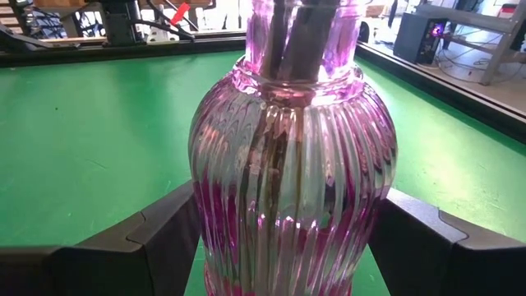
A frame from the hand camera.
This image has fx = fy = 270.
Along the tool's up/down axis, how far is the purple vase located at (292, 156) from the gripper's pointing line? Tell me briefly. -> 3 cm up relative to the gripper axis.
